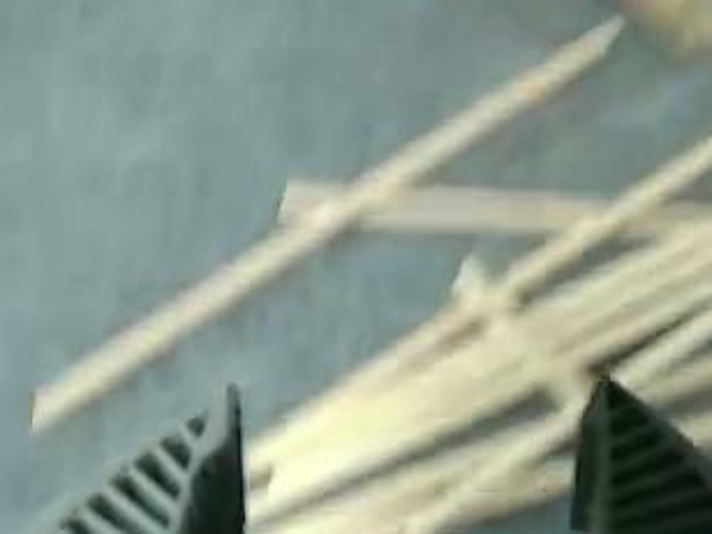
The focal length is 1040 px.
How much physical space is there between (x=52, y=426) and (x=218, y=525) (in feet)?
0.625

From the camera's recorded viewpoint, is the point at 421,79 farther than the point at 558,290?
Yes

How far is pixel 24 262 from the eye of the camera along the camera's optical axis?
1.047 feet

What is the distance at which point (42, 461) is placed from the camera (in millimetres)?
285

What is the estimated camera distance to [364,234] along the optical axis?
0.985 ft

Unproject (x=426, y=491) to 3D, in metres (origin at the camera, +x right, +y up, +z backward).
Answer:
(0.017, -0.055, -0.256)

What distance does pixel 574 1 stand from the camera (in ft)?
1.076

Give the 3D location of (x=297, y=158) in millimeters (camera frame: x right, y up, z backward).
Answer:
(-18, 33, -319)

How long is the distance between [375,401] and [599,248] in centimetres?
7.4

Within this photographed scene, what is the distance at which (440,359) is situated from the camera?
0.272 meters

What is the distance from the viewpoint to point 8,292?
31.4 centimetres

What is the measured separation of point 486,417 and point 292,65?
0.451ft

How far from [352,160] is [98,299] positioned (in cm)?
8.6

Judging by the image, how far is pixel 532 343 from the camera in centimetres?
26.6

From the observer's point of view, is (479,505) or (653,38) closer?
(479,505)

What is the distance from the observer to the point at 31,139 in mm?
343

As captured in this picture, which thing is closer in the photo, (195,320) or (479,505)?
(479,505)

